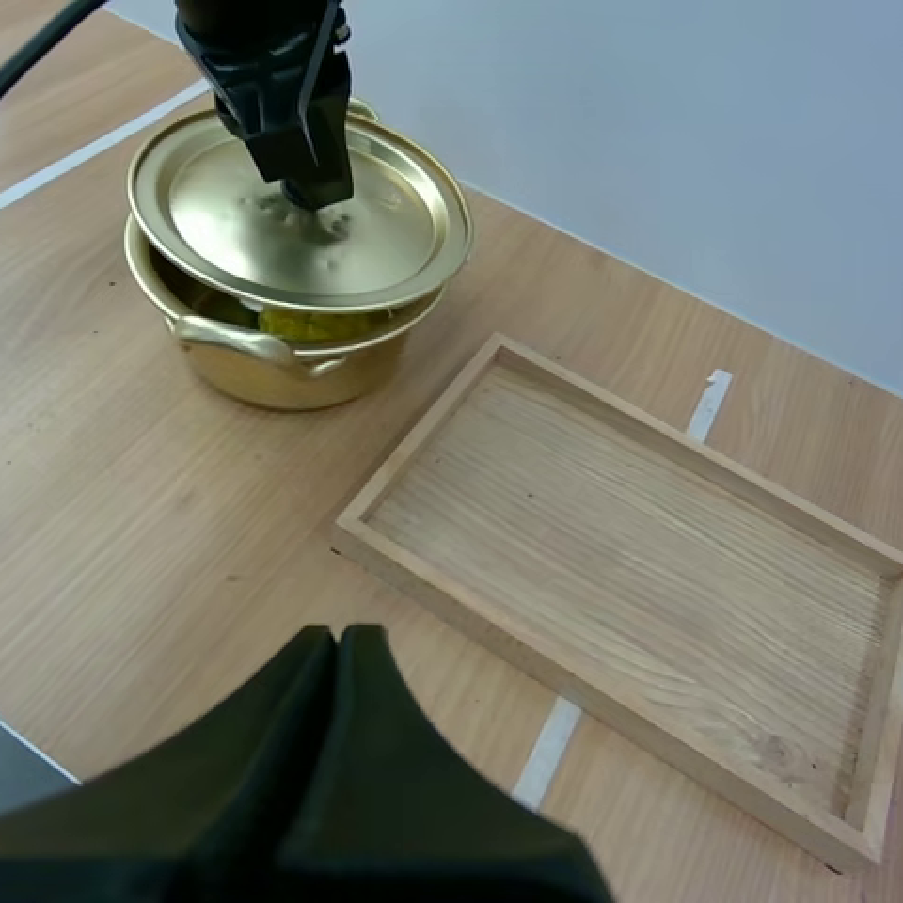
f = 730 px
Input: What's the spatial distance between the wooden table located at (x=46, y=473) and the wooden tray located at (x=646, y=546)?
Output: roughly 30.5 cm
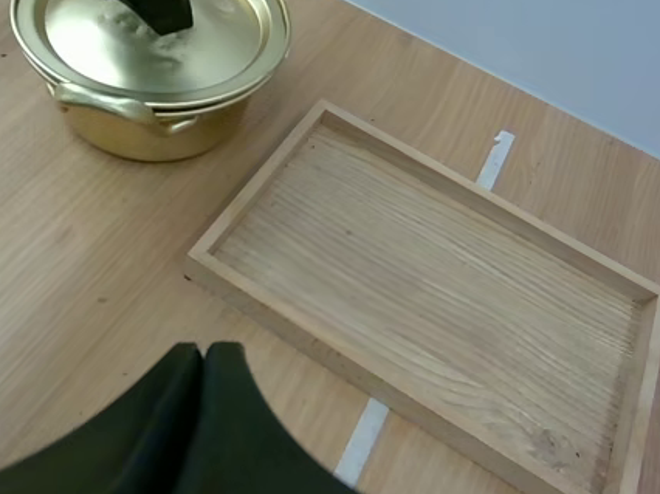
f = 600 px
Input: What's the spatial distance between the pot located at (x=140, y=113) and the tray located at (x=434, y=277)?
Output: roughly 20.4 cm
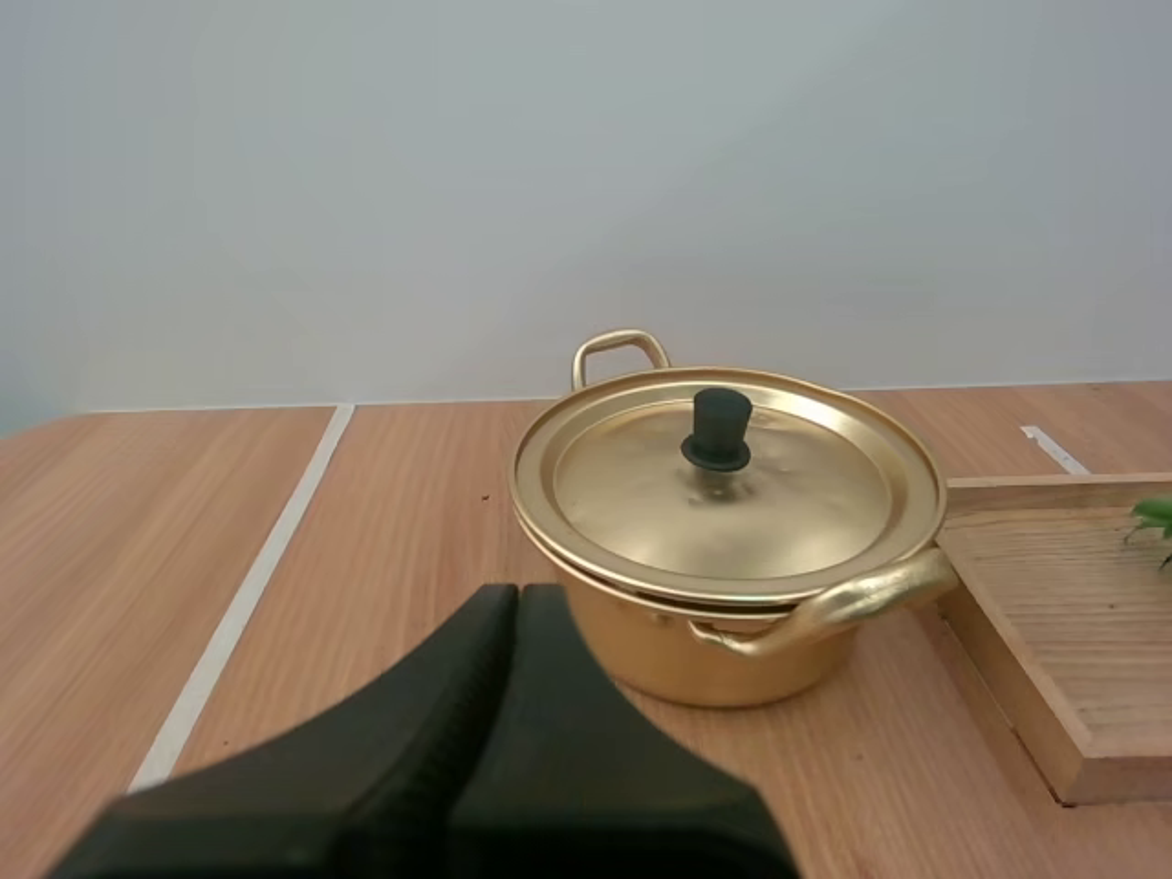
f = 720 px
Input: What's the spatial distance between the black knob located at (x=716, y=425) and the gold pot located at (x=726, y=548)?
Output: roughly 5.2 cm
